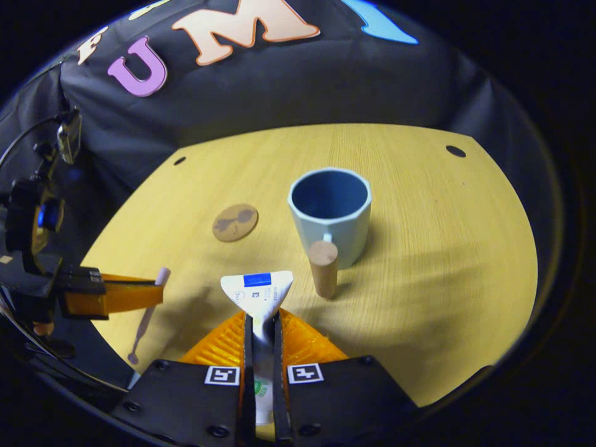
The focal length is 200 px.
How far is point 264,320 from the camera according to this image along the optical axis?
0.106 metres

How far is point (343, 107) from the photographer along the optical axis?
46.1 centimetres

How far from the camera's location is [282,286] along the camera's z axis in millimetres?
126

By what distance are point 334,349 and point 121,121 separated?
3.341ft

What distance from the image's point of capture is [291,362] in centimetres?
7.3

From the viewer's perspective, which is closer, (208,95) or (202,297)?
(202,297)

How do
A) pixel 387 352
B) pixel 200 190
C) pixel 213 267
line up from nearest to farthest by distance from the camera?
pixel 387 352, pixel 213 267, pixel 200 190

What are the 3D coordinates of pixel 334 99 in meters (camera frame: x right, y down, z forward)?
(0.120, -0.384, 0.445)

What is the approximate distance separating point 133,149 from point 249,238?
813 millimetres

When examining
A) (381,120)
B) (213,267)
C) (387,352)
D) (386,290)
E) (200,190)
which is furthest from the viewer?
(381,120)

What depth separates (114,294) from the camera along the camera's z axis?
0.365 ft

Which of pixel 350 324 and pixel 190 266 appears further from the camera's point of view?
pixel 190 266

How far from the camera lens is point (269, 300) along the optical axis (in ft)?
0.387

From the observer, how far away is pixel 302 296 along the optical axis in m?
0.204

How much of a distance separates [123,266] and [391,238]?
0.494m

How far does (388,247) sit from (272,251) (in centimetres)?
14.6

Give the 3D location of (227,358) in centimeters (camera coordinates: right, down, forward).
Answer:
(-3.0, 7.4, 7.1)

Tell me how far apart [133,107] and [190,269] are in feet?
2.557

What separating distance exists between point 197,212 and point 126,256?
0.692ft

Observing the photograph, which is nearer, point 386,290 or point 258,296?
point 258,296

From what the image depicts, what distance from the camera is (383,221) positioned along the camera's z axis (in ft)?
0.820

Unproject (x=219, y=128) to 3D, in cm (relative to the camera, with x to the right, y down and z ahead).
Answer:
(-24.9, -37.0, 56.3)

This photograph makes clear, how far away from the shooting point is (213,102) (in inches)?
18.83
